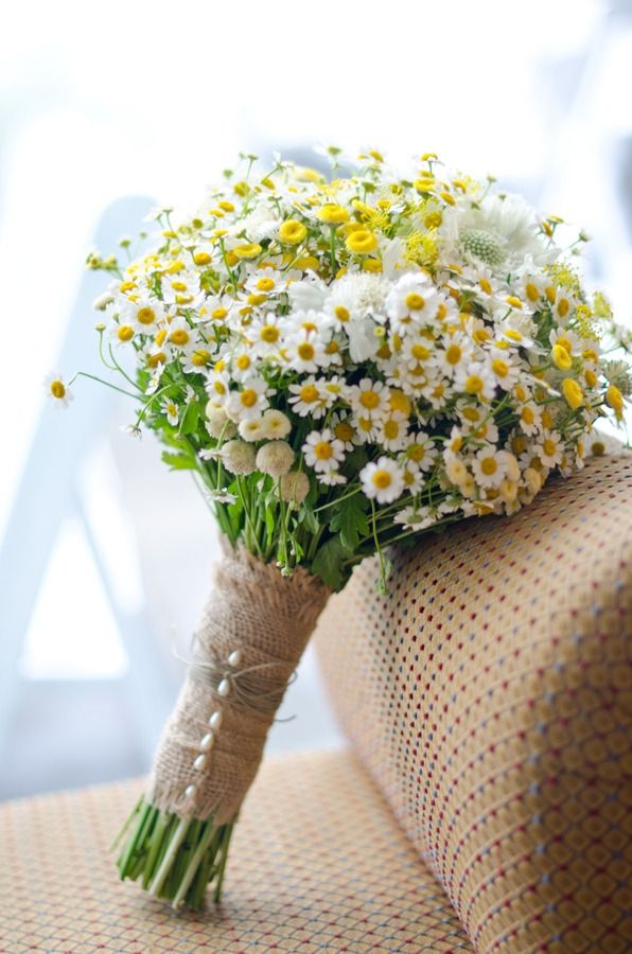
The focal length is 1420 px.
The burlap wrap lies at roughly 774 mm from the camera.
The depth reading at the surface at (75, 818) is 915 mm.
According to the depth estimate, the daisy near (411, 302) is 643 mm from the camera.
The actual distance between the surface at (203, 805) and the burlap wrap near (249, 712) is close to 56 mm.
